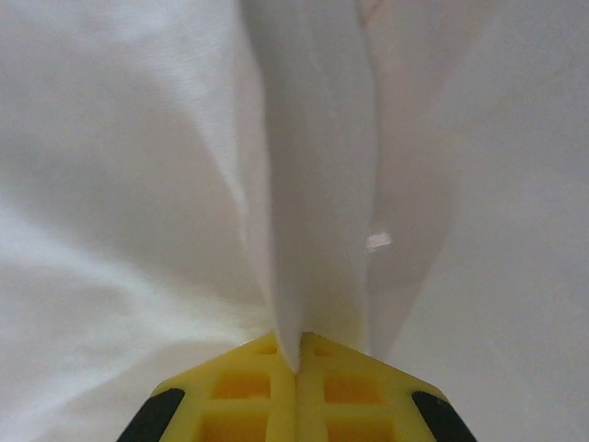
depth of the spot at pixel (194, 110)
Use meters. Roughly 0.08 meters from the viewpoint.
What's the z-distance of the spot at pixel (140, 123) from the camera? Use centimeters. It's 8 centimeters away.
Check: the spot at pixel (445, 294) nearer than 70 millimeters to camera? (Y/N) N.
